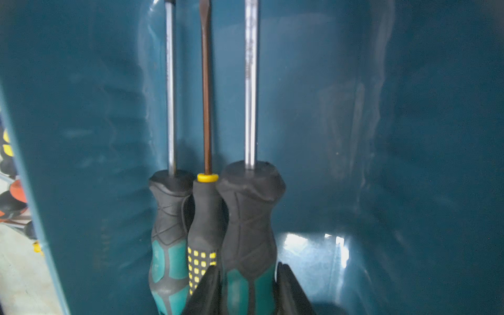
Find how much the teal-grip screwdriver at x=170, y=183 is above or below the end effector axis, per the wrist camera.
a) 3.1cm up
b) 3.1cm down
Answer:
a)
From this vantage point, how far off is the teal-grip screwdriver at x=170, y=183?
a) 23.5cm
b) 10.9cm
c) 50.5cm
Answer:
b)
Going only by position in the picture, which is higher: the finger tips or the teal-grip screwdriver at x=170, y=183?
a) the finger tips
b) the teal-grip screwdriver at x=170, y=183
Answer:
b)
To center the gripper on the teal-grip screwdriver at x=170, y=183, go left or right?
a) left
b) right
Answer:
a)
